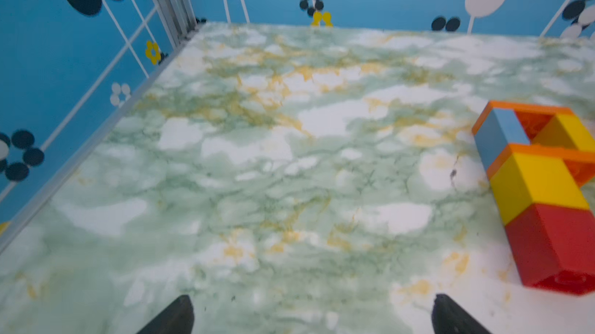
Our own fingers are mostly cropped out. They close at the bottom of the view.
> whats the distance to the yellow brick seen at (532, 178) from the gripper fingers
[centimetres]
From the fingertips, the distance to the yellow brick seen at (532, 178) comes to 16.9 cm.
